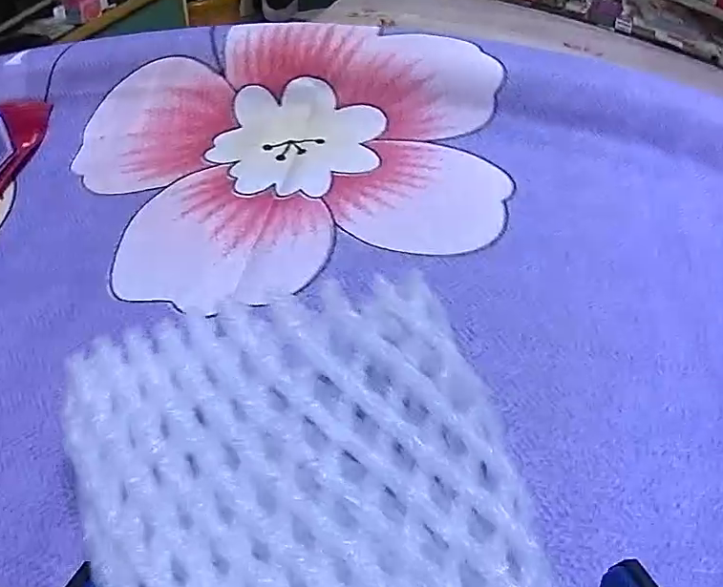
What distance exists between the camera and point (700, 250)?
171 millimetres

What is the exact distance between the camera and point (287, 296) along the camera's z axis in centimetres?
15.4

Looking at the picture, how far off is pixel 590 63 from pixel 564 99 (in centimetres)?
2.6

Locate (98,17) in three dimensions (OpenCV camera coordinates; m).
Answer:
(-0.715, -0.814, 1.414)

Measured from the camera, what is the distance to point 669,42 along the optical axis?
183.5 centimetres

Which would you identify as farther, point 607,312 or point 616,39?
point 616,39

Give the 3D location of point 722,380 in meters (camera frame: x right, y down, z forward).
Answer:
(0.099, 0.019, 0.138)

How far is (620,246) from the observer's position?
0.17 m

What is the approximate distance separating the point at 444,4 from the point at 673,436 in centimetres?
221.3

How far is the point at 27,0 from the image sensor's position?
140.4 centimetres

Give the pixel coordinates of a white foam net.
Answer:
[321,584]

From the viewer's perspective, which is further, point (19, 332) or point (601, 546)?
point (19, 332)

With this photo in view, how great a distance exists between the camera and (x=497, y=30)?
181.3cm

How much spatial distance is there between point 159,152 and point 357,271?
0.09 metres

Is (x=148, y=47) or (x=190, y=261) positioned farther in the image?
(x=148, y=47)

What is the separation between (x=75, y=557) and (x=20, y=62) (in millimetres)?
232

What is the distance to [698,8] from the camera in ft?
6.05

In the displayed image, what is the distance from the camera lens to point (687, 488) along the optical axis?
11.6cm
